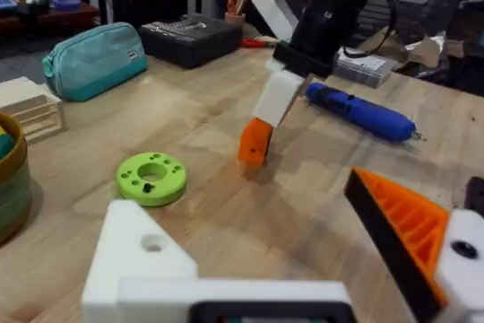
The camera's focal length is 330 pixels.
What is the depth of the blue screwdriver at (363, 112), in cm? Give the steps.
Real size ≈ 4.4 cm
Edges: (358, 125), (368, 101)
Size in the image = √((368 - 358)² + (125 - 101)²) = 26 px
Distance = focal length · real size / size in the image = 330 · 4.4 / 26 = 55.8 cm
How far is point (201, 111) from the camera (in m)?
0.593
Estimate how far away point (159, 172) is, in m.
0.436
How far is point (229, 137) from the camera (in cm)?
53.2
